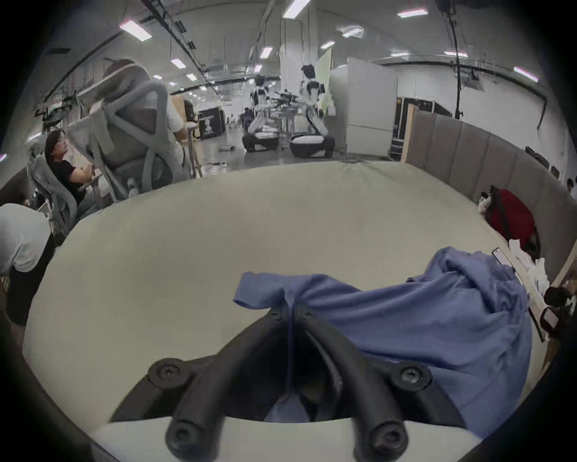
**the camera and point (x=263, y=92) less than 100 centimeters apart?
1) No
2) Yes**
1) No

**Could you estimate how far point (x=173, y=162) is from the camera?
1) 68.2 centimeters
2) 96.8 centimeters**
1) 68.2 centimeters

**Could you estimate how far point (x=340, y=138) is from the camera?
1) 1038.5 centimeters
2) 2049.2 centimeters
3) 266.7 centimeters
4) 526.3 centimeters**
3) 266.7 centimeters

